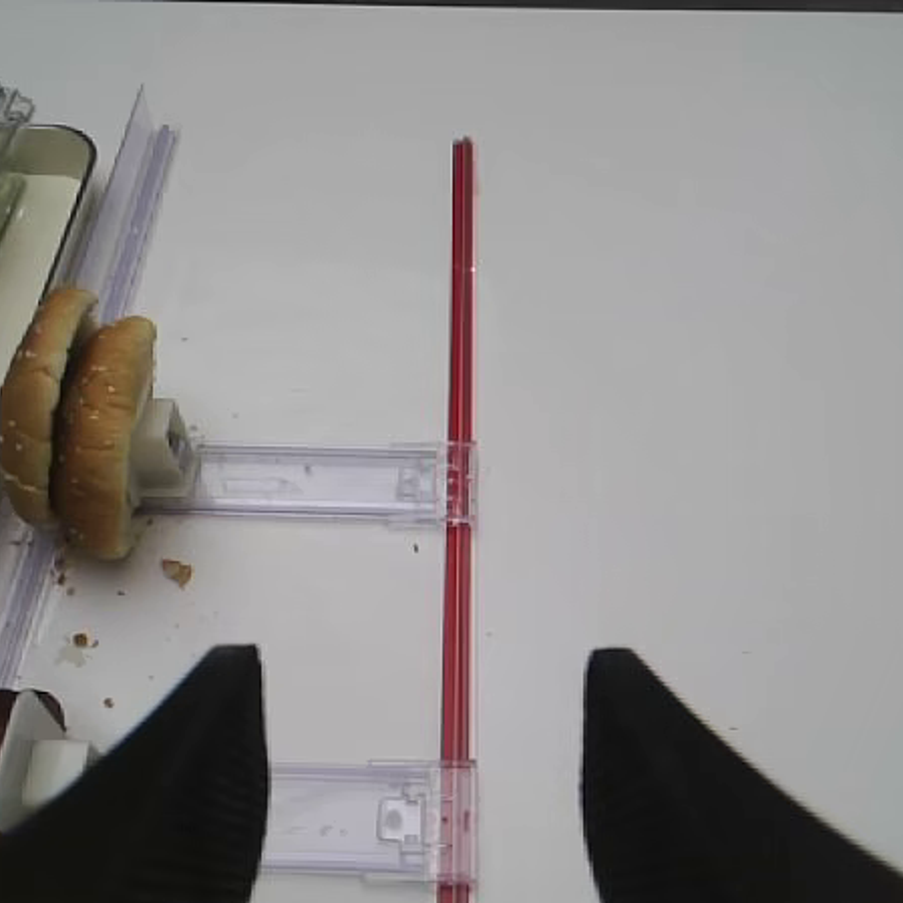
**Give the along-axis distance from the fingertip plane to the bun tops at 81,423.
(A) 21.3cm
(B) 12.5cm**
A

**Does the bun tops at 81,423 appear on the right-hand side relative to the gripper?
(A) No
(B) Yes**
A

